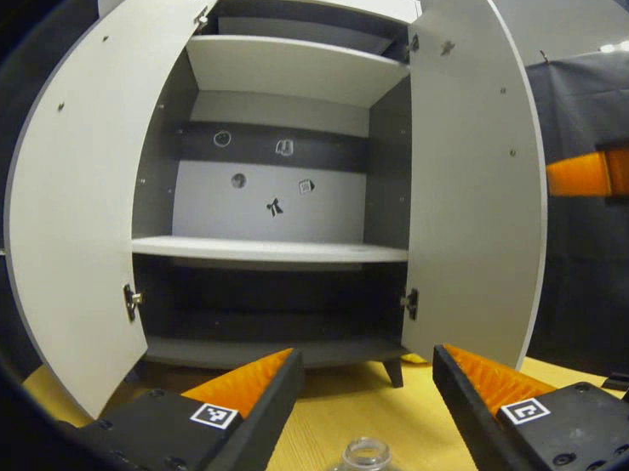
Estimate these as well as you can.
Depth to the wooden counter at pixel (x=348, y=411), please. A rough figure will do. 17 in or so.
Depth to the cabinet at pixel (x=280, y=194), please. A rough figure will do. 27 in or so.
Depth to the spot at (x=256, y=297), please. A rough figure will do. 26 in or so.
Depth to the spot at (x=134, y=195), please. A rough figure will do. 15 in or so.
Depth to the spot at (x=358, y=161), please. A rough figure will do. 28 in or so.
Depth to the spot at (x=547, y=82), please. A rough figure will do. 31 in or so.
